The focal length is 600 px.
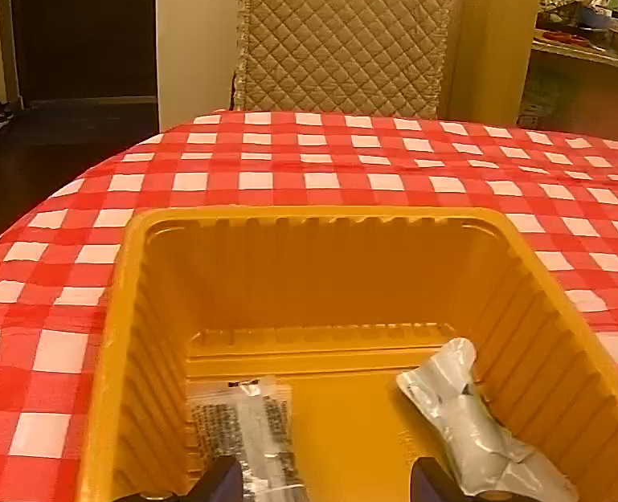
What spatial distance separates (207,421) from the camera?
0.851 ft

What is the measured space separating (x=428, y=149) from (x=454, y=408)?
39.4 centimetres

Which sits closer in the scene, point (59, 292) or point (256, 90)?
point (59, 292)

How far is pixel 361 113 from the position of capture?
1259mm

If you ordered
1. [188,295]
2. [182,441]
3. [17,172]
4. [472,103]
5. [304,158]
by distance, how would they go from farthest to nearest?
[17,172] → [472,103] → [304,158] → [188,295] → [182,441]

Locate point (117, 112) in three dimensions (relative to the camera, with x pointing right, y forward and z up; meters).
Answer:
(-0.983, 2.939, 0.734)

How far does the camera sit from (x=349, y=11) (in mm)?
1167

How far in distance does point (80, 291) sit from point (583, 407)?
29.6 centimetres

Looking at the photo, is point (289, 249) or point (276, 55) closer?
point (289, 249)

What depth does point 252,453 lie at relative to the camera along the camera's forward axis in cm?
24.0

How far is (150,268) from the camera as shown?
0.297 metres

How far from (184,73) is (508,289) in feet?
4.259

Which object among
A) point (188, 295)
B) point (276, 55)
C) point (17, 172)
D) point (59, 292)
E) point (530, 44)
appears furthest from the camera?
point (17, 172)

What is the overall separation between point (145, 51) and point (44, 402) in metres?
2.939

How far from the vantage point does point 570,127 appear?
1492mm

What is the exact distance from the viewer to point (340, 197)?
1.621ft

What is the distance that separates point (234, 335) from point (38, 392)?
0.379 feet

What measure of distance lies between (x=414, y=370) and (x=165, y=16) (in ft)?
4.326

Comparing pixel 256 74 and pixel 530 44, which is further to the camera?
pixel 256 74

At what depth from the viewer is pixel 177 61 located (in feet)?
4.686

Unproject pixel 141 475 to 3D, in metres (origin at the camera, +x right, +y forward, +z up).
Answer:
(-0.062, 0.201, -0.080)

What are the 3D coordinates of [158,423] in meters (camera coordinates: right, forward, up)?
(-0.064, 0.240, -0.072)

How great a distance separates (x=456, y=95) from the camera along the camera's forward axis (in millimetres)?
1443
